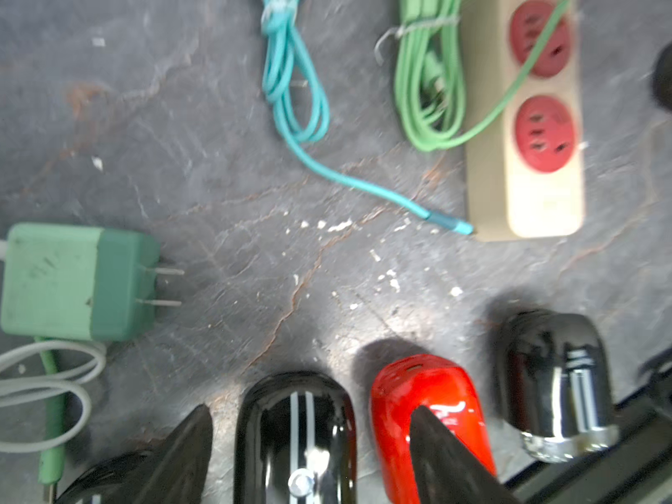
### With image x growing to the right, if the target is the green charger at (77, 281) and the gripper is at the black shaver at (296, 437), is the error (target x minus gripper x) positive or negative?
negative

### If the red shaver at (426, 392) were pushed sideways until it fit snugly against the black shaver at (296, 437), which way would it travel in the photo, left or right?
left

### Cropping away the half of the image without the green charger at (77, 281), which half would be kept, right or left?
left

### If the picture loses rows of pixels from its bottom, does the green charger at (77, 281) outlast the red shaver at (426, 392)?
yes

